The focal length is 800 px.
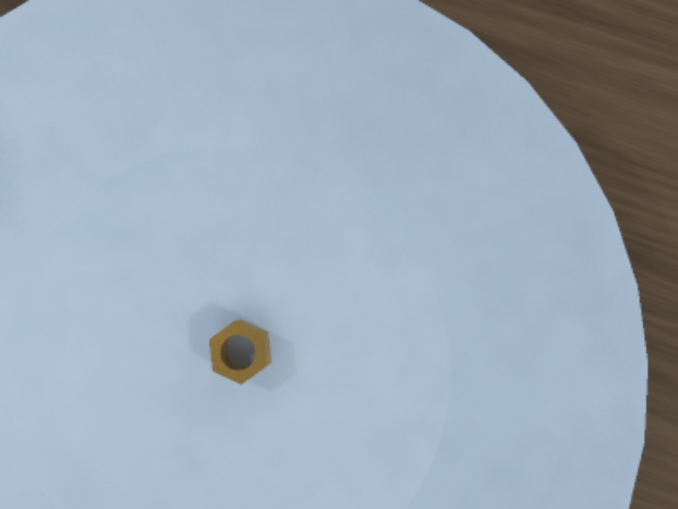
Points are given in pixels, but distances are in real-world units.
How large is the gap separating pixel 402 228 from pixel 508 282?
0.03 m

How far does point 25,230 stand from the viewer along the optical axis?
0.24 m

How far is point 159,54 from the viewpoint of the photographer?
23.1 centimetres

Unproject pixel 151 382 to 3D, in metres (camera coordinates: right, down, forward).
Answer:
(-0.056, 0.039, 0.239)

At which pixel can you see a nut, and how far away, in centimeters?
(223, 359), 23.1 centimeters

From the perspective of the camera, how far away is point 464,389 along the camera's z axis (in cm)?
23.0

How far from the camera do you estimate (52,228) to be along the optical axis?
0.795ft

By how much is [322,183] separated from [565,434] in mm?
98

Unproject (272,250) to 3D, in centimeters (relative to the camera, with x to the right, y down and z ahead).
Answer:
(-2.0, -0.1, 23.7)

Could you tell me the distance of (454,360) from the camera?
232 mm

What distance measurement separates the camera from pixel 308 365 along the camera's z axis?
236 millimetres

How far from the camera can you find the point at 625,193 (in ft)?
0.77

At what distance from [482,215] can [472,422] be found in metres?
0.06

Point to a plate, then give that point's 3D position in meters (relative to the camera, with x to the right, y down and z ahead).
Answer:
(176, 221), at (-0.049, -0.010, 0.240)

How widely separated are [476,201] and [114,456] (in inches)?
5.17

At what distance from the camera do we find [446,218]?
9.02 inches
